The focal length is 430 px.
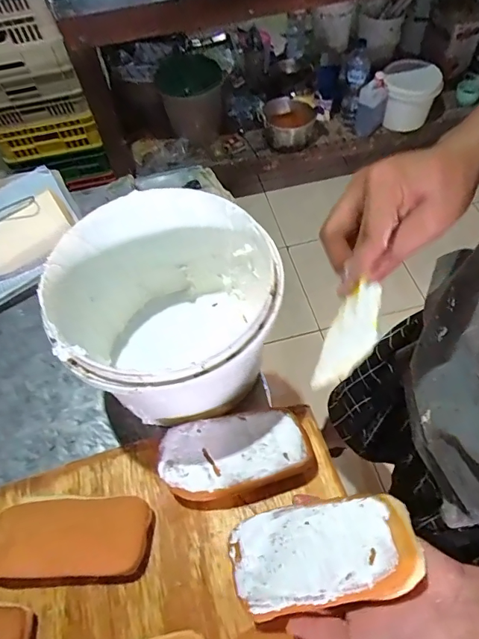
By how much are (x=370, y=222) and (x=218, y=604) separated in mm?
357

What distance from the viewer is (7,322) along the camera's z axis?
0.598 meters

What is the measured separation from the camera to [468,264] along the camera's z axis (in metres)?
0.397

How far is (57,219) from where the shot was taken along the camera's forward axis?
62.7 cm

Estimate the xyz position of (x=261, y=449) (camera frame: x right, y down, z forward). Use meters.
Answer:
(0.022, 0.131, 0.434)

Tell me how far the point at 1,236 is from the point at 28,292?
0.086m

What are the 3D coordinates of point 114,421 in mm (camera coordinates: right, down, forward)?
(-149, 121, 514)

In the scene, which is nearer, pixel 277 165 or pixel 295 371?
pixel 295 371

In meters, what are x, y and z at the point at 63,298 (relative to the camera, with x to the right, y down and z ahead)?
(-0.175, -0.021, 0.430)

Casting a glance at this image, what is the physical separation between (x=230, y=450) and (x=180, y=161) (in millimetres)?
1486

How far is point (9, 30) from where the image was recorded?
1333mm

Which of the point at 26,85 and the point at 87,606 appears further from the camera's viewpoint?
the point at 26,85

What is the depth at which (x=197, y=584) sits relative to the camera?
1.331 ft

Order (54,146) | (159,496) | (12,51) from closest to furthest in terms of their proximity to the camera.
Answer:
(159,496), (12,51), (54,146)

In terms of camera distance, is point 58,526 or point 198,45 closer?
point 58,526

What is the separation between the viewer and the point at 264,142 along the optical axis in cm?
167.0

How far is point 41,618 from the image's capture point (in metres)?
0.403

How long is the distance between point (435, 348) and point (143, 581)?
0.353 meters

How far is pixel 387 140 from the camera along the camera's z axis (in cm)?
173.4

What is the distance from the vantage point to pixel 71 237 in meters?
0.439

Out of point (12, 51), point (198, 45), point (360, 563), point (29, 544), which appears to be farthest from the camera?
point (198, 45)

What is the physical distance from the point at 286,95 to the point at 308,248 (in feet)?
1.989

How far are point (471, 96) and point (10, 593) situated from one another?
2182 mm
